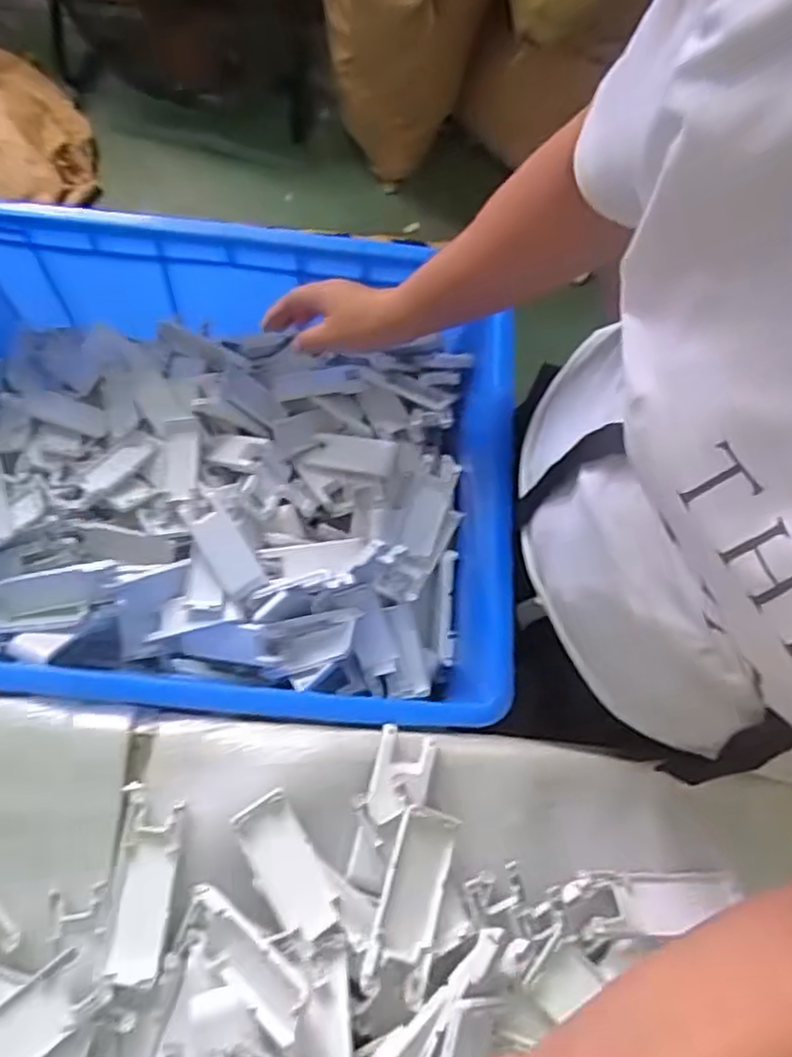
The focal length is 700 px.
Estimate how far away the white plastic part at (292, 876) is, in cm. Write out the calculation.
Opposite edges: (249, 805), (324, 936)
Real size ≈ 9.7 cm
Size in pixels = √((324 - 249)² + (936 - 805)²) = 151 px
Depth = focal length · real size / size in pixels = 700 · 9.7 / 151 = 45.0 cm
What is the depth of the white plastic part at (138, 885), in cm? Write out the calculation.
Opposite edges: (145, 788), (116, 986)
Real size ≈ 13.0 cm
Size in pixels = √((145 - 116)² + (986 - 788)²) = 200 px
Depth = focal length · real size / size in pixels = 700 · 13.0 / 200 = 45.5 cm
